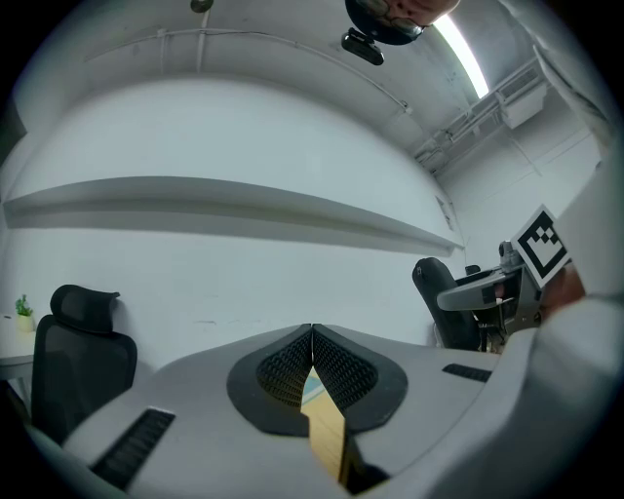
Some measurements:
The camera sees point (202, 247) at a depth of 20.1 inches.
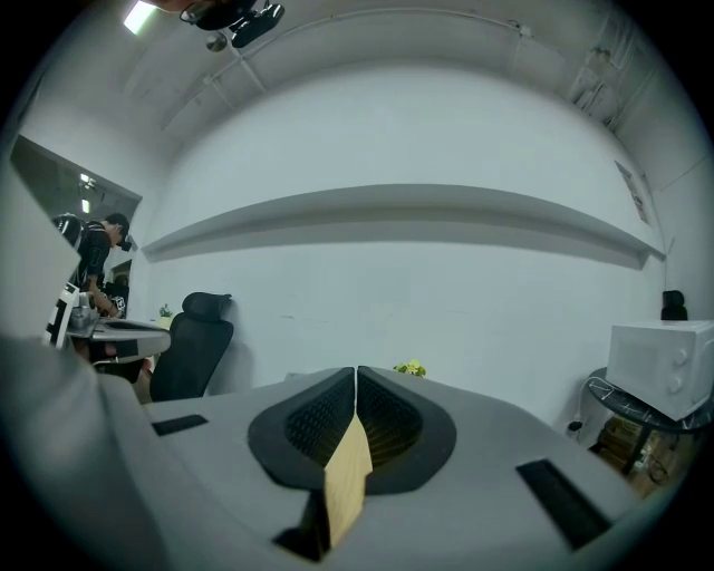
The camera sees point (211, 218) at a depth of 29.8 inches.
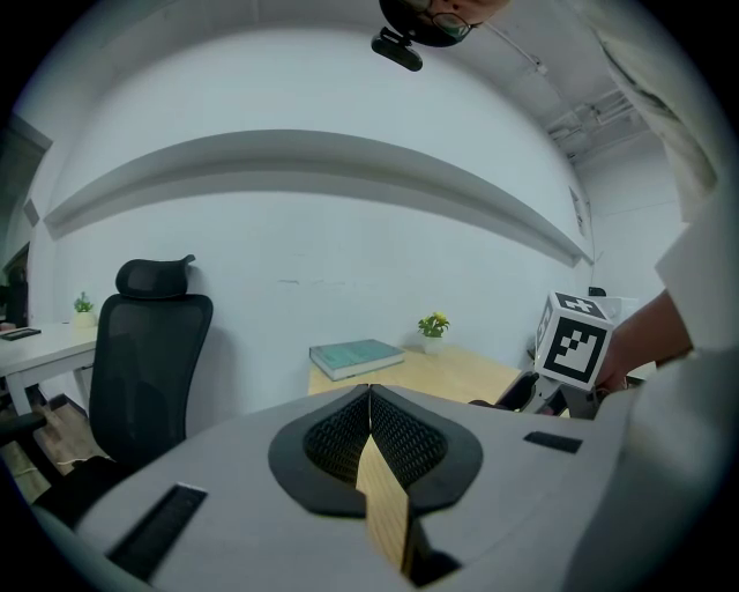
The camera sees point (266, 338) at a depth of 22.9 inches.
